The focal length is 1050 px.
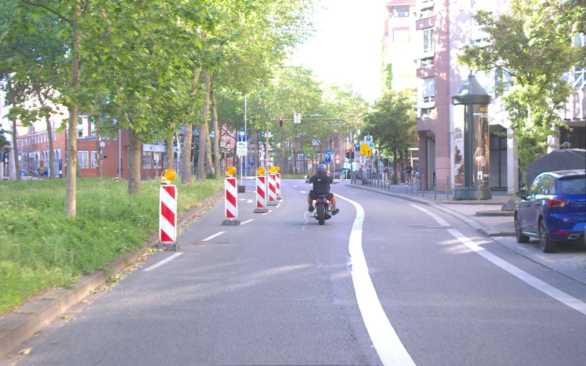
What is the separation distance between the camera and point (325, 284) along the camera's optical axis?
44.4 ft

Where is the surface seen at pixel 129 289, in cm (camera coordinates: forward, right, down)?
(1286, -198, 134)

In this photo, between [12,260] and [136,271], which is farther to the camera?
[136,271]

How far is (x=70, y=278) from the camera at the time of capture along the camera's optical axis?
11.4 metres

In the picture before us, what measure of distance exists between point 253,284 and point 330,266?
9.16ft

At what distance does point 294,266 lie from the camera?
52.0 feet

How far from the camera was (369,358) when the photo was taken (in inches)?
326

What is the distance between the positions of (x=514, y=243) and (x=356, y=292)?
9121 mm

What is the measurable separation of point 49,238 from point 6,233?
27.1 inches

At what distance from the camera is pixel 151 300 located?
1174 cm

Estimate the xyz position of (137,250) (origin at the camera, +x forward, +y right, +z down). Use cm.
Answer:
(1650, -243, 112)

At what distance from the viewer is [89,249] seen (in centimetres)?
1355

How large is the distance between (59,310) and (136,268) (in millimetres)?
5175

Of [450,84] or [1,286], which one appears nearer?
[1,286]

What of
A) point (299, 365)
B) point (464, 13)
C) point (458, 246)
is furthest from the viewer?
point (464, 13)

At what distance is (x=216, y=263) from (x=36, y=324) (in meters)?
7.19

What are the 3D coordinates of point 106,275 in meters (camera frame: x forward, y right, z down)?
(13.00, -2.29, 1.19)

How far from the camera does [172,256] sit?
56.8 ft

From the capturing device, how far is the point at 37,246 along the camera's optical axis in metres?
12.2

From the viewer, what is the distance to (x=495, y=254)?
18.6 meters

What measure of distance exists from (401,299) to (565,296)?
213cm

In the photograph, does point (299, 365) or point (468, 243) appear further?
point (468, 243)

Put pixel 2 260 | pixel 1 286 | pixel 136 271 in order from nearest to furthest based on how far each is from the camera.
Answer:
pixel 1 286, pixel 2 260, pixel 136 271
